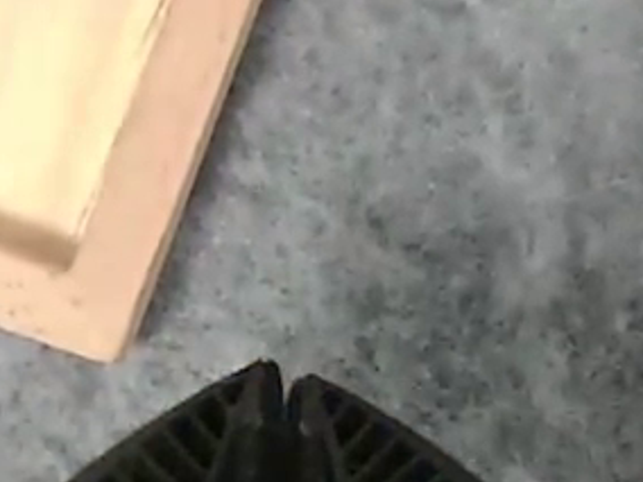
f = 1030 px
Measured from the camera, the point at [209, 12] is 12.9 centimeters away.
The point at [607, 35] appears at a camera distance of 14.0 centimeters.
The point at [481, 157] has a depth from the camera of 14.1 centimeters.
